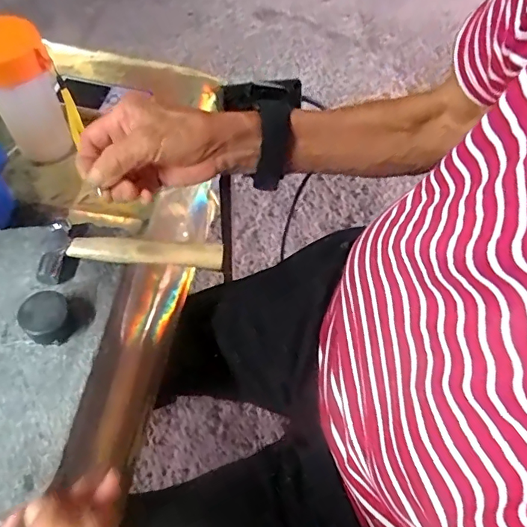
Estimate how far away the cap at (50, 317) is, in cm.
36.3
